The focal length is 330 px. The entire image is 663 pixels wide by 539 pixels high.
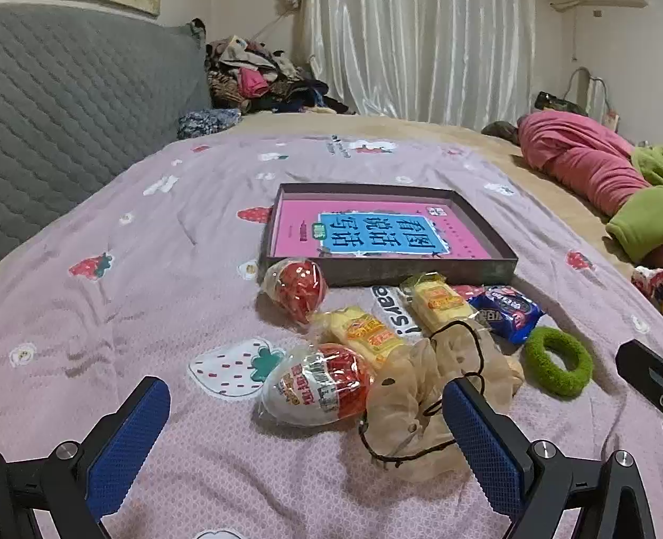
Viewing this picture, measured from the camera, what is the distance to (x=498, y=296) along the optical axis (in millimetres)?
295

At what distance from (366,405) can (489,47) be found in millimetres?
3232

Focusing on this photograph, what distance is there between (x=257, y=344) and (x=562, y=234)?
1.870ft

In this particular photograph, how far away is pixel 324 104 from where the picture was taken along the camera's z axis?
2.060m

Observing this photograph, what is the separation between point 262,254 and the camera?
38.6 centimetres

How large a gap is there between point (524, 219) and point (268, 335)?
50.6 centimetres

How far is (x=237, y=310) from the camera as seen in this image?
0.294 meters

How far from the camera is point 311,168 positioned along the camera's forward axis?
0.636 meters

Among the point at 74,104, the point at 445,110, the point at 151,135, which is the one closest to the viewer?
the point at 74,104

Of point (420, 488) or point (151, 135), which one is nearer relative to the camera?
point (420, 488)

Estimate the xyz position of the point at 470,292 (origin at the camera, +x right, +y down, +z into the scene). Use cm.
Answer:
(15.9, 2.5, 34.7)

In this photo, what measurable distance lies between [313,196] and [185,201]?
21.7 centimetres

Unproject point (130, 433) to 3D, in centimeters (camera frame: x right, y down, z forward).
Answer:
(-5.6, 4.6, 7.0)

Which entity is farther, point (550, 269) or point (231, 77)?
point (231, 77)

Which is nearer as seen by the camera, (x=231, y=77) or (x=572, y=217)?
(x=572, y=217)

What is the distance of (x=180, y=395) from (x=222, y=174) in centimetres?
50.9

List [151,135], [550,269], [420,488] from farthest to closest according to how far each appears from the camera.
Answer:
[151,135]
[550,269]
[420,488]

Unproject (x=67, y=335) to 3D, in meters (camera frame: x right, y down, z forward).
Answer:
(-0.257, 0.062, 0.238)

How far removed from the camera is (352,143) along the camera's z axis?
0.873 metres

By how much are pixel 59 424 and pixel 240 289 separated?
0.716 ft

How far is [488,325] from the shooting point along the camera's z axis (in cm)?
26.8

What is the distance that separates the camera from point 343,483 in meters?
0.160

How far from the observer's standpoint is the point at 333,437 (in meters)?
0.190
